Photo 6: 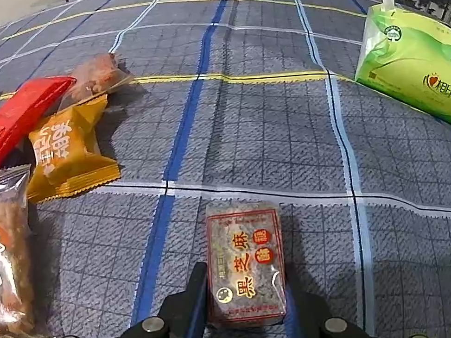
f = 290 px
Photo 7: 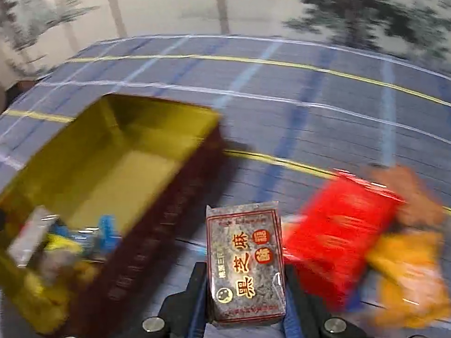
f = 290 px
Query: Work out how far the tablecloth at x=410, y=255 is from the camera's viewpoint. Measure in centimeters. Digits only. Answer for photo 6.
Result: 13.2
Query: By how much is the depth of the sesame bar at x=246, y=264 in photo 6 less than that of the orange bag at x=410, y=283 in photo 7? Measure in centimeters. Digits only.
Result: 4.2
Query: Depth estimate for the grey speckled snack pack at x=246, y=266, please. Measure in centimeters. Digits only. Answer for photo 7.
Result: 10.9
